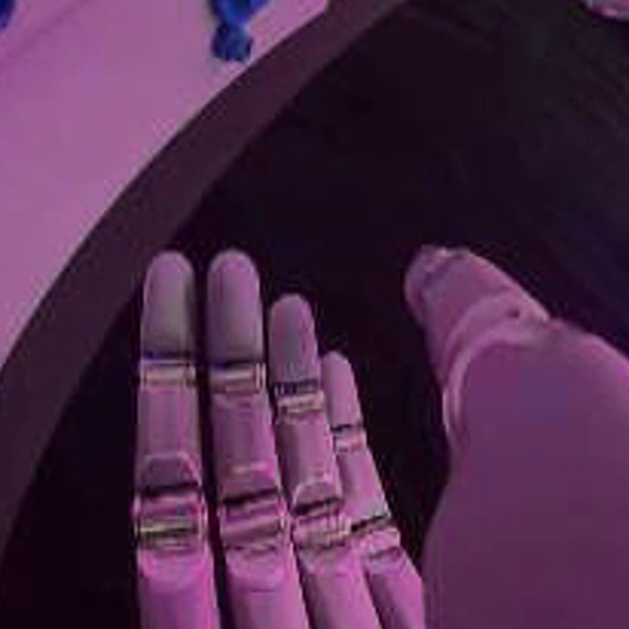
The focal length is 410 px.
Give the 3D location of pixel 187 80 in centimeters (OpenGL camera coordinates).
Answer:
(-8.7, 12.0, -26.1)

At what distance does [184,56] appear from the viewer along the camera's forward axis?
0.800 feet

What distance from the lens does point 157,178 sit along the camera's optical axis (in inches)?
12.23

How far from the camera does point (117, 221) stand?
0.931ft

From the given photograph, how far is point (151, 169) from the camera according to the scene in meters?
0.298

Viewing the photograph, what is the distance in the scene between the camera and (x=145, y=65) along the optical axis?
0.709 ft

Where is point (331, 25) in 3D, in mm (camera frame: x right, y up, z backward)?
(3, 265, -452)

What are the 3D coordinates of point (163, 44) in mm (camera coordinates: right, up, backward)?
(-90, 121, -221)

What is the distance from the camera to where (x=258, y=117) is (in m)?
0.418

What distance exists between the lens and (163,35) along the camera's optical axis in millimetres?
216

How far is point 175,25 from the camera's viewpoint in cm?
22.1

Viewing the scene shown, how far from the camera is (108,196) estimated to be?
0.242 metres
